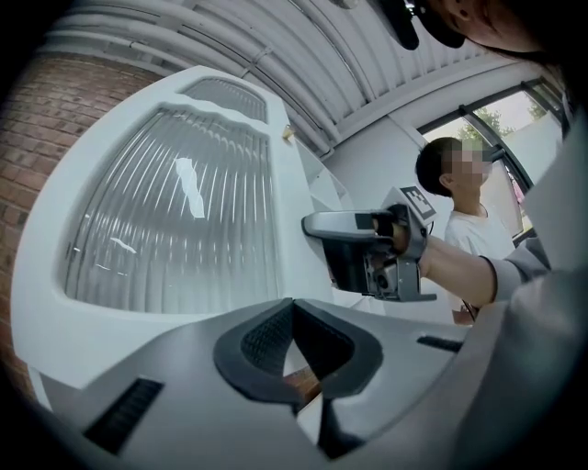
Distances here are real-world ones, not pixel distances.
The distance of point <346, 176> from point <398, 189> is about 1335 mm.
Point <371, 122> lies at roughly 1148 mm from the camera.
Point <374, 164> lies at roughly 1121 mm from the camera.
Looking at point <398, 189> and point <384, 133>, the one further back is point <384, 133>.
